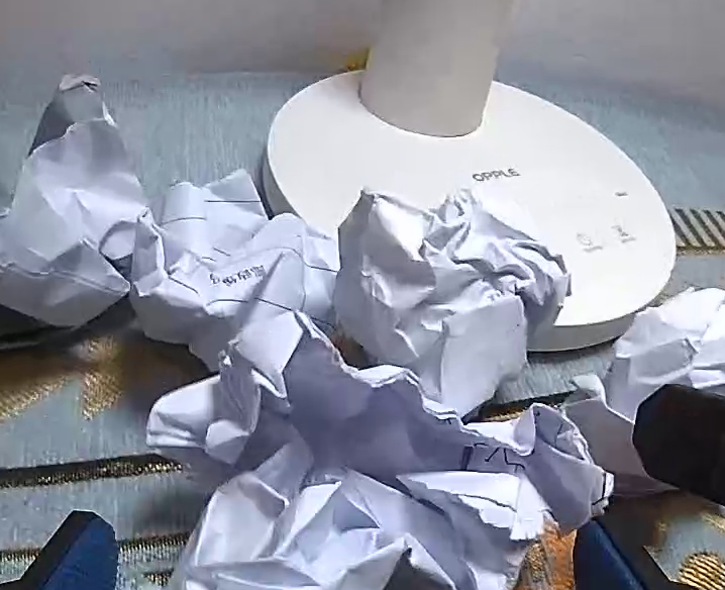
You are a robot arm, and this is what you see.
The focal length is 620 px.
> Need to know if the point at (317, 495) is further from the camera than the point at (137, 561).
no
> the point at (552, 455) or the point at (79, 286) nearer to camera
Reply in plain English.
The point at (552, 455), by the look of it.
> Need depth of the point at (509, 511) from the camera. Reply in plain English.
It's roughly 0.103 m from the lens.
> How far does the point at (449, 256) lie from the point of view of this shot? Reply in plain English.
Close to 0.126 m.
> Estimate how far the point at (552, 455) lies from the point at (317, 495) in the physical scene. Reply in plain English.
I get 0.047 m.
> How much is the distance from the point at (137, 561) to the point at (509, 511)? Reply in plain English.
Looks like 0.081 m.
